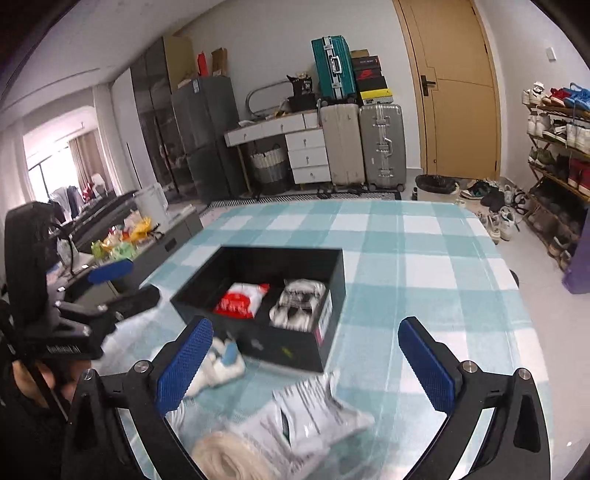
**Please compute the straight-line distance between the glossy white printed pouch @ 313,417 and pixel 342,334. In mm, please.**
104 mm

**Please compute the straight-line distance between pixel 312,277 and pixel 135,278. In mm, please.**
882 mm

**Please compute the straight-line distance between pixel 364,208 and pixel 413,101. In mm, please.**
1921 mm

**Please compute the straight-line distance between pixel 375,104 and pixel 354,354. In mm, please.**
1818 mm

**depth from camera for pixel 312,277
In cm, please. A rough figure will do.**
29 cm

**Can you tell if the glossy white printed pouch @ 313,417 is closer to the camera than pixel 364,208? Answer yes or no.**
Yes

